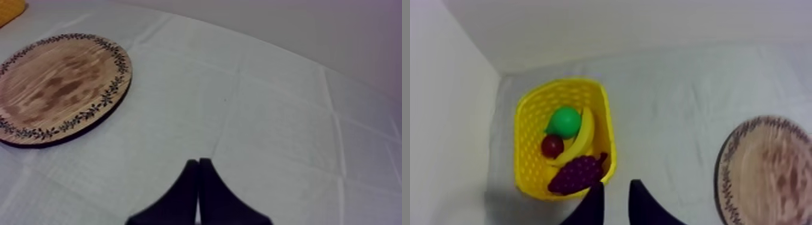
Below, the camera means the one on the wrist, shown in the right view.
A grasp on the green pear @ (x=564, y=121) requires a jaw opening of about three inches.
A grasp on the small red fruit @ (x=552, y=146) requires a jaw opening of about two inches.
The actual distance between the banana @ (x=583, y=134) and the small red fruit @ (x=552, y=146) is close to three inches.
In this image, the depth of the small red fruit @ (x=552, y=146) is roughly nineteen inches.
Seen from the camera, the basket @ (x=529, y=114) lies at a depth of eighteen inches.
